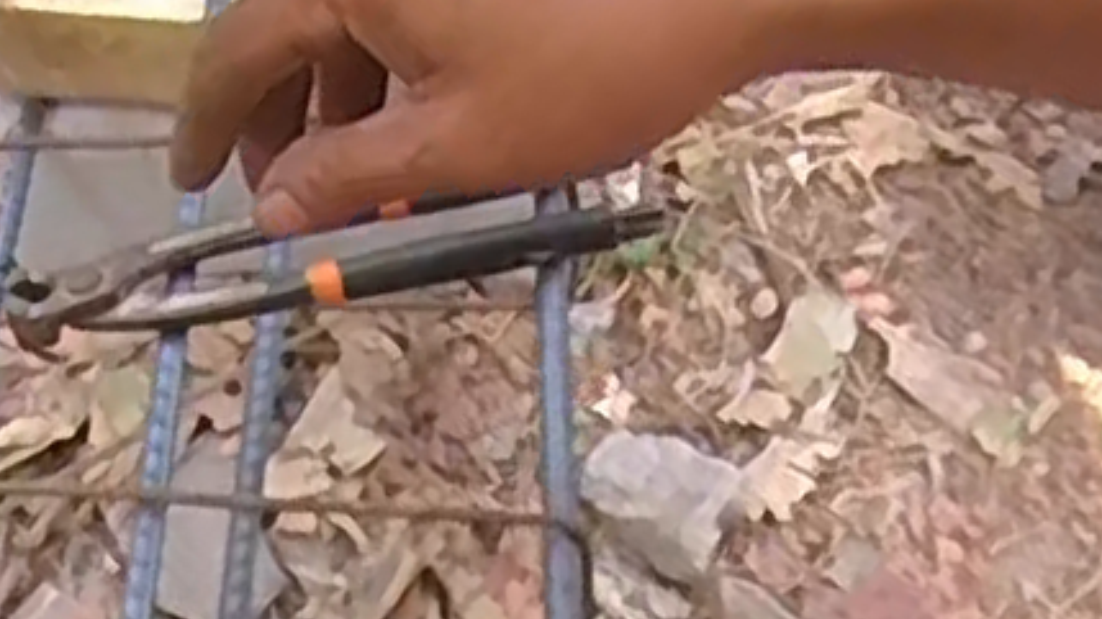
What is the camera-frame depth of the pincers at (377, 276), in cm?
53.2
